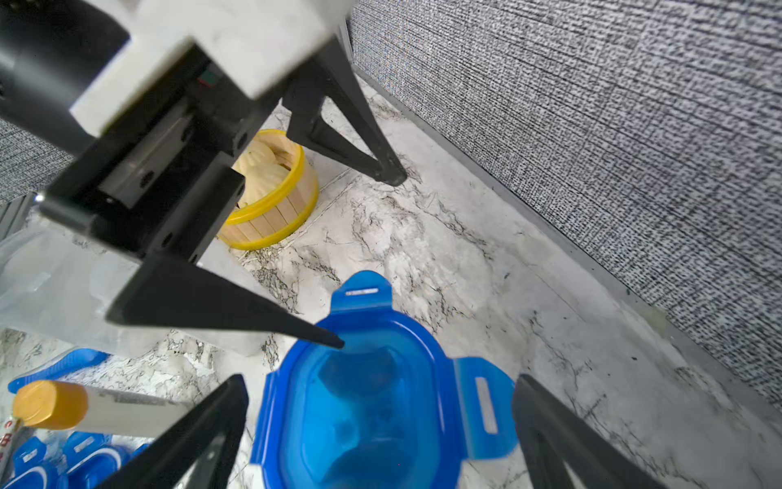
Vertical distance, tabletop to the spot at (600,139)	8.7cm
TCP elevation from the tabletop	16.8cm
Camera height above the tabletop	27.3cm
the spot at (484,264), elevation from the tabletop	0.0cm
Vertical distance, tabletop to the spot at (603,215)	2.9cm
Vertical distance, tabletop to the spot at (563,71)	12.4cm
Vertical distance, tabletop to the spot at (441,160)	0.0cm
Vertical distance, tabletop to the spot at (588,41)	15.0cm
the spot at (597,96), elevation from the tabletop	11.7cm
